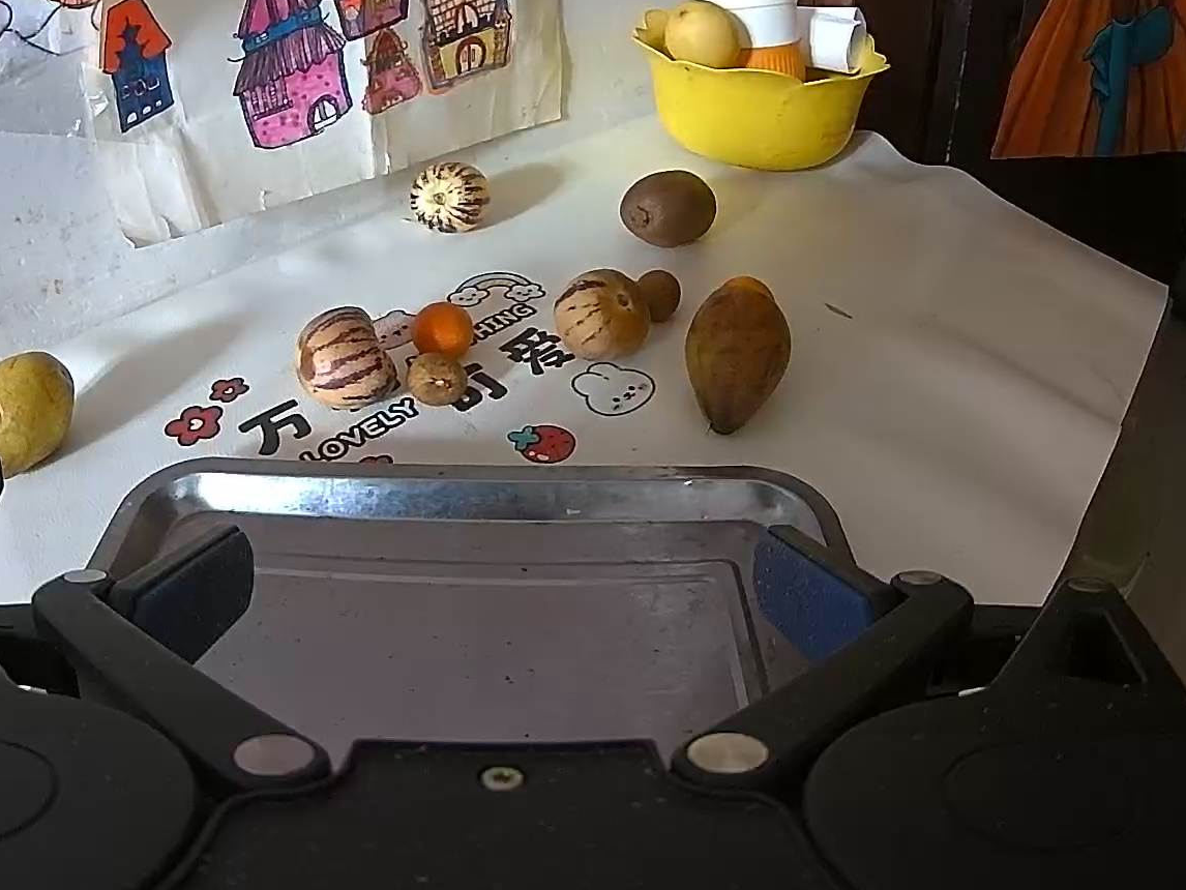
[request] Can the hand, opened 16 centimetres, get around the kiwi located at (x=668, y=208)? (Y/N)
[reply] Y
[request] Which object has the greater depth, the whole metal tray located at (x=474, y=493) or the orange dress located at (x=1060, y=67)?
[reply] The orange dress sits farther back.
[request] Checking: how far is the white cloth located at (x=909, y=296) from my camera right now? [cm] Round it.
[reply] 45 centimetres or so.
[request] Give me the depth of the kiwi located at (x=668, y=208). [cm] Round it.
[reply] Depth: 48 centimetres.
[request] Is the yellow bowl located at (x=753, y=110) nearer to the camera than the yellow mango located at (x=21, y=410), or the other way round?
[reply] The yellow mango is nearer.
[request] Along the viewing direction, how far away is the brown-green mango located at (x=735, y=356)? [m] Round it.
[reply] About 0.35 metres.
